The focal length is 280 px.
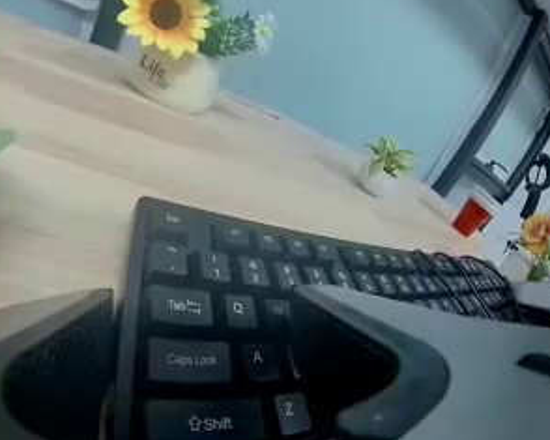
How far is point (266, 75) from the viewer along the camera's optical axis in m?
0.84

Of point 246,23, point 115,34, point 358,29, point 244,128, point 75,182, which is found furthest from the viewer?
point 358,29

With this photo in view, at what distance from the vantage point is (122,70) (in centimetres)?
31.9

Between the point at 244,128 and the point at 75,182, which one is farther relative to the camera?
the point at 244,128

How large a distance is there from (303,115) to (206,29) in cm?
77.8

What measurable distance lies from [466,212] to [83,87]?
72.2cm

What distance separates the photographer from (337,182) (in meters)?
0.41

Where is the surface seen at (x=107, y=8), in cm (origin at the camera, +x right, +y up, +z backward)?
(-40.6, 51.6, -48.6)

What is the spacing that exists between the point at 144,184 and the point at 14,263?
4.06 inches

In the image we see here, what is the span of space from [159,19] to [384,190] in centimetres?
40.2

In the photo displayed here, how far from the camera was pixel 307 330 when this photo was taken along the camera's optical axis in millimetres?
96

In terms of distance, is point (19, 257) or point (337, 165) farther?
point (337, 165)

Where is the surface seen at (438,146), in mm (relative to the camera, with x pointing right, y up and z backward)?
(835, 328, -1341)

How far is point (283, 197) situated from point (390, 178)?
0.23 meters

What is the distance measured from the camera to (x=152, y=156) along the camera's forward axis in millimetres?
212

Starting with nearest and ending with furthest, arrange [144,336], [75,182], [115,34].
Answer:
[144,336]
[75,182]
[115,34]

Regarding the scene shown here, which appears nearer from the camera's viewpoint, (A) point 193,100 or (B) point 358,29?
(A) point 193,100

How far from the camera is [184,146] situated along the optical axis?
252 mm

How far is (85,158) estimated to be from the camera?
0.16 m

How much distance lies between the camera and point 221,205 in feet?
0.71

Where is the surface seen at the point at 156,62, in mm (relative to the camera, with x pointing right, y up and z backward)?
(-133, 178, -268)

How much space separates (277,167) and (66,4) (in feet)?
2.53

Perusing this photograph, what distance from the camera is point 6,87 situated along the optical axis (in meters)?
0.15
